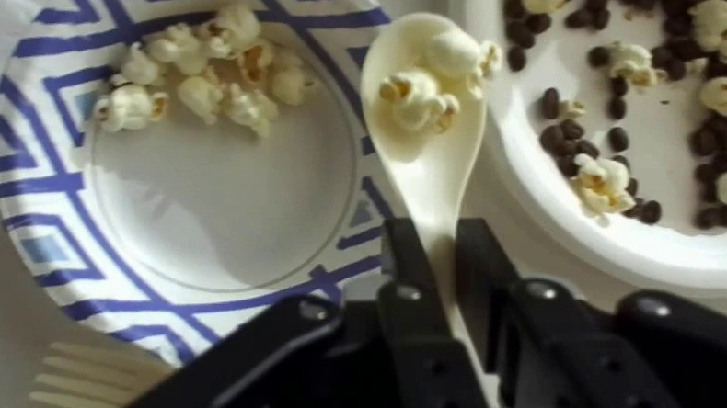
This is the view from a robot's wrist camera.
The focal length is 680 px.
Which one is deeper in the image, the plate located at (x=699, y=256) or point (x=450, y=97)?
That would be the plate located at (x=699, y=256).

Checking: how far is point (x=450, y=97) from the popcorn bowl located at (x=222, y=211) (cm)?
Around 11.3cm, point to point.

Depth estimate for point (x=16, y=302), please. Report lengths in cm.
Its depth is about 23.8cm.

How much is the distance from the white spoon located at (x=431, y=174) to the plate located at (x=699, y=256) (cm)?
Roughly 17.1cm.

